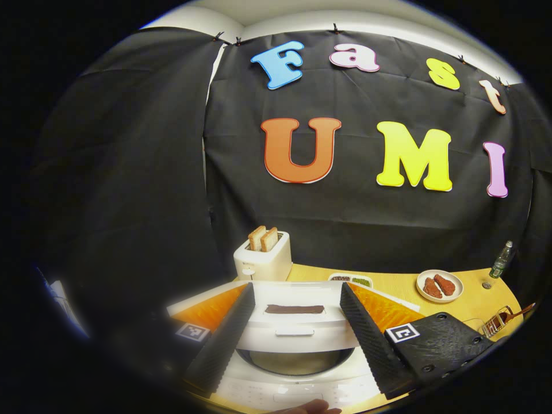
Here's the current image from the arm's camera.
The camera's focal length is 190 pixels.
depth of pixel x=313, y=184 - 27.8in
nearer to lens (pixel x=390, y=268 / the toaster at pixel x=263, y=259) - the toaster at pixel x=263, y=259
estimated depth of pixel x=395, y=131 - 22.0in
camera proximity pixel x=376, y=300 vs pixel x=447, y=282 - pixel x=376, y=300
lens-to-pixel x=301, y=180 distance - 28.2in
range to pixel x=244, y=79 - 25.7in
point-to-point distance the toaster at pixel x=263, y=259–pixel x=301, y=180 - 15.5in
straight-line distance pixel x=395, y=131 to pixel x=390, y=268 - 26.9in
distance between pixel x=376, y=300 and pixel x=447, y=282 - 25.3in
